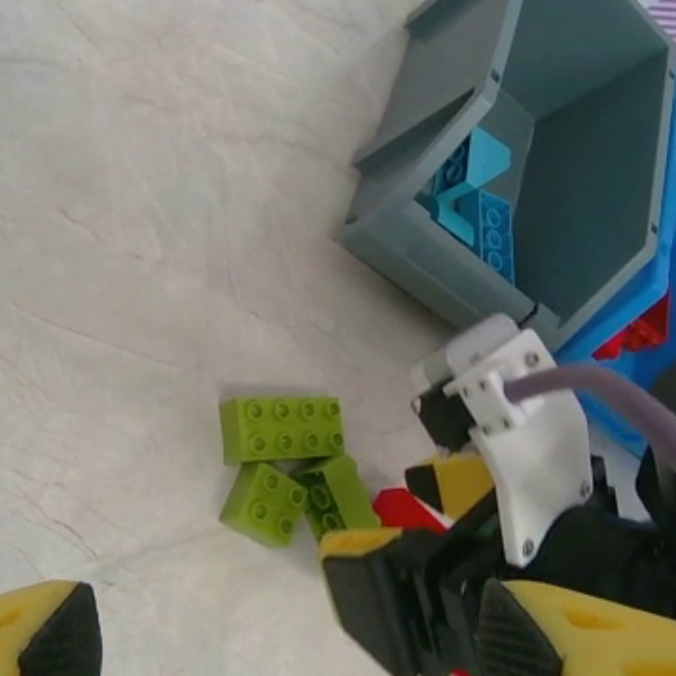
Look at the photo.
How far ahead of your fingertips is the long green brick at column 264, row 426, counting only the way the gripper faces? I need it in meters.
0.247m more.
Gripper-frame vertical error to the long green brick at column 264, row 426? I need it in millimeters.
Move 130mm down.
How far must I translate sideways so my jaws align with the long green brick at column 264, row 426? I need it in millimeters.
Approximately 10mm to the left.
